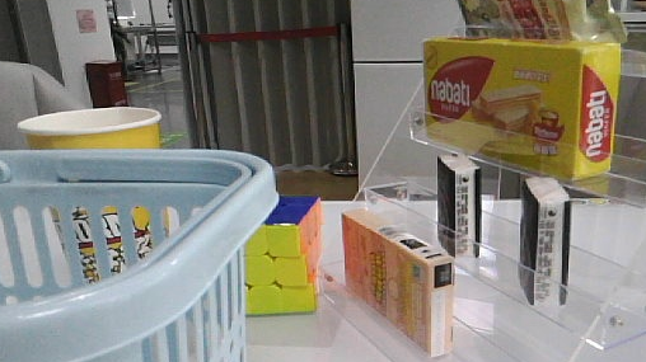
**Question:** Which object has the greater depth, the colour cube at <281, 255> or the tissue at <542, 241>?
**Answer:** The colour cube.

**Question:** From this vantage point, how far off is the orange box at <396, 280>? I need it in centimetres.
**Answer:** Around 51.7 centimetres.

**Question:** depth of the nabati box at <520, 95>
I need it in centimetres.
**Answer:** Around 47.2 centimetres.

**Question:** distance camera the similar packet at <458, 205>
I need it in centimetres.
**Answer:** Around 48.6 centimetres.

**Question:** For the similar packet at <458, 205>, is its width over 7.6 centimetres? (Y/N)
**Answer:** N.

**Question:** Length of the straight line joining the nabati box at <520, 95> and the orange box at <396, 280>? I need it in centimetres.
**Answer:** Around 17.3 centimetres.

